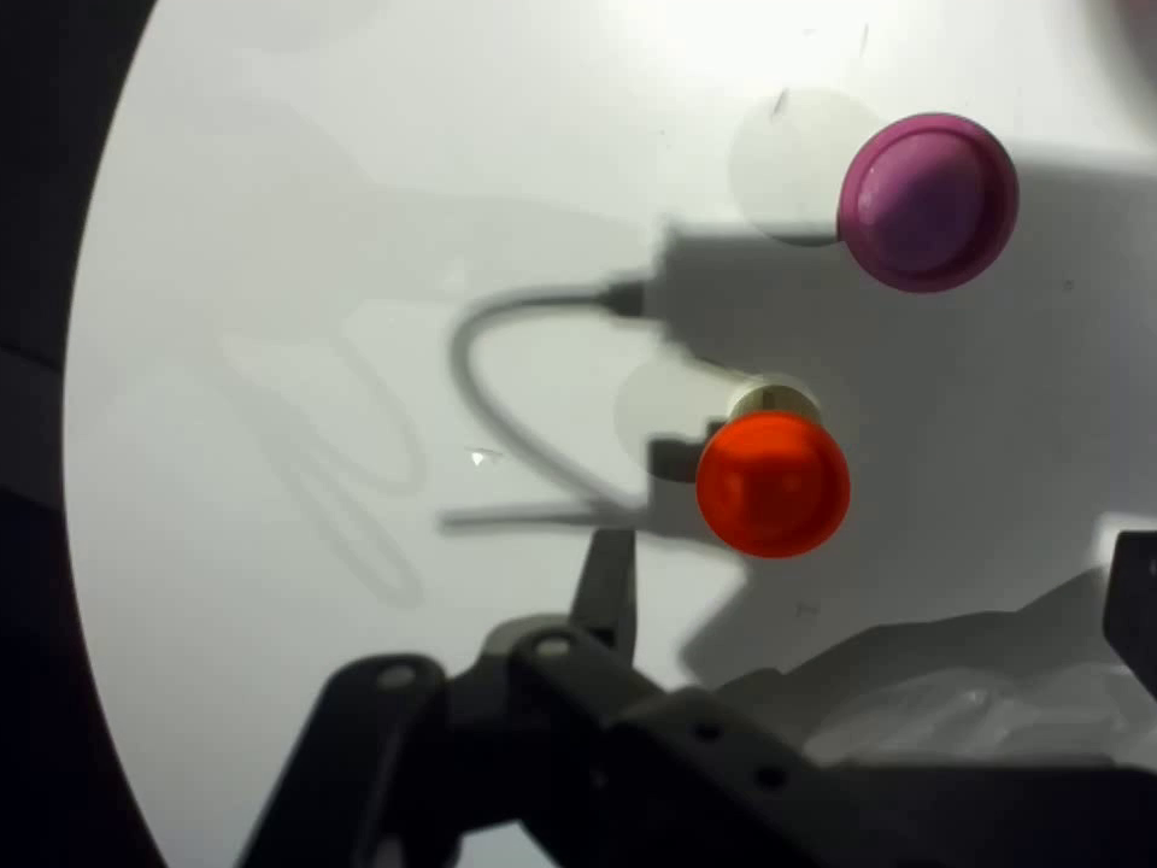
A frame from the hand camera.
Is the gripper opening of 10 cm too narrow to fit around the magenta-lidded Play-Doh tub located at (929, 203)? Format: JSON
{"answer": false}
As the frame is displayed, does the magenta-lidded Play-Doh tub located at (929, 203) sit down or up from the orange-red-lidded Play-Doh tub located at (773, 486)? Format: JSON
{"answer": "up"}
